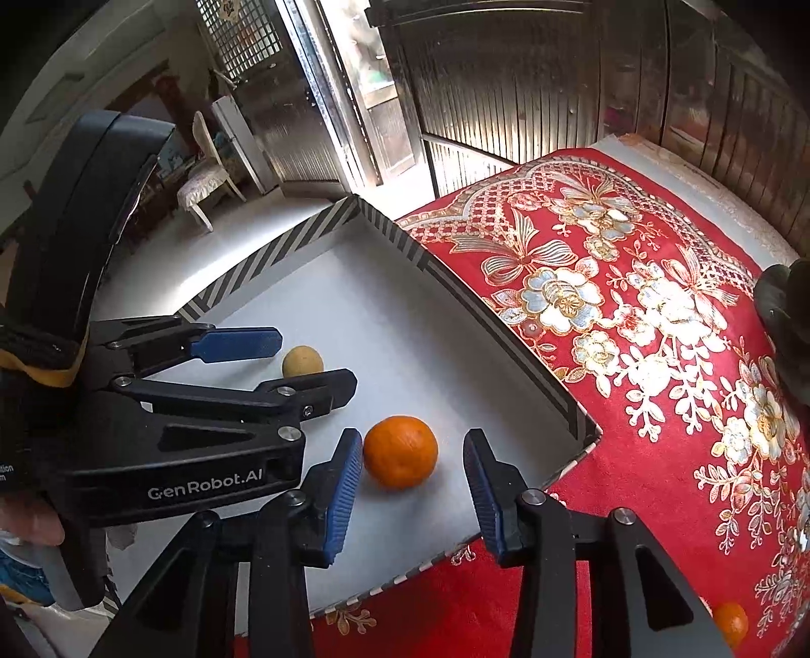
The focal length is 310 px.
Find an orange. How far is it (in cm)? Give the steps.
Pixel: (400, 452)
Edges: (401, 415), (401, 490)
Size in pixels = 490 - 415 = 75 px
Real size ~ 3.2 cm
Distance from the camera = focal length * real size / size in pixels = 310 * 3.2 / 75 = 13.2 cm
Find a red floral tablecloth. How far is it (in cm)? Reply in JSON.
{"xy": [633, 314], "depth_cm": 15.2}
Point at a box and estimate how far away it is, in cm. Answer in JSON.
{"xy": [385, 223], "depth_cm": 19.1}
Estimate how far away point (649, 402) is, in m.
0.127
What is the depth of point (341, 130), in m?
1.382
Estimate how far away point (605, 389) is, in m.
0.138
